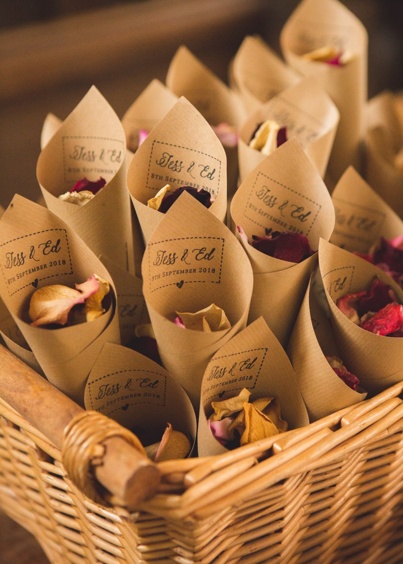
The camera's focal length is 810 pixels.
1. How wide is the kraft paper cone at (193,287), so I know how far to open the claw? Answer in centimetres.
6.0 centimetres.
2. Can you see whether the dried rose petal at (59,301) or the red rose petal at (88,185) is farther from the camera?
The red rose petal.
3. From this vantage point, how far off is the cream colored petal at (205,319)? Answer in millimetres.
455 millimetres.
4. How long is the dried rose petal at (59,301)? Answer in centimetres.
4.3 centimetres.
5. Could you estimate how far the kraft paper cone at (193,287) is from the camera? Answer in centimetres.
46.7 centimetres.
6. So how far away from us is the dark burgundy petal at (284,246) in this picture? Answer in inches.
18.8 inches.
